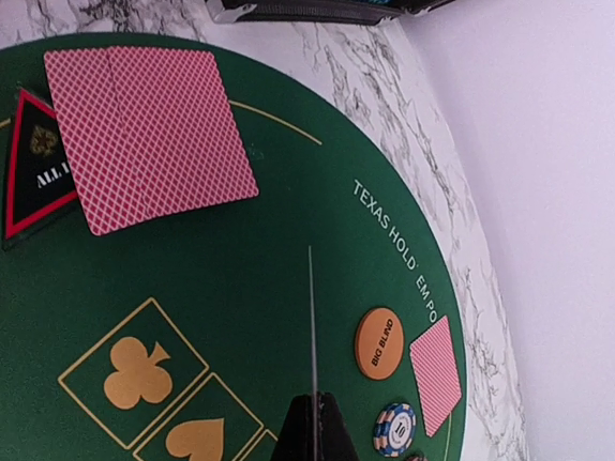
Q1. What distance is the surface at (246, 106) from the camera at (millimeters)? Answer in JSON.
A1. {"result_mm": 200}

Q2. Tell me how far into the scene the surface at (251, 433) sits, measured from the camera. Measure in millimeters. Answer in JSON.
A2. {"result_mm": 166}

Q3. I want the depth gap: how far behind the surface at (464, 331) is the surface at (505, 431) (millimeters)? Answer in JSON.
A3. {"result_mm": 59}

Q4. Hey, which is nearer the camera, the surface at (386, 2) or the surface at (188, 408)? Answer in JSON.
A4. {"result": "surface at (188, 408)"}

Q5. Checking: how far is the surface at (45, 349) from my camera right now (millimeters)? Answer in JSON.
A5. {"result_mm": 113}

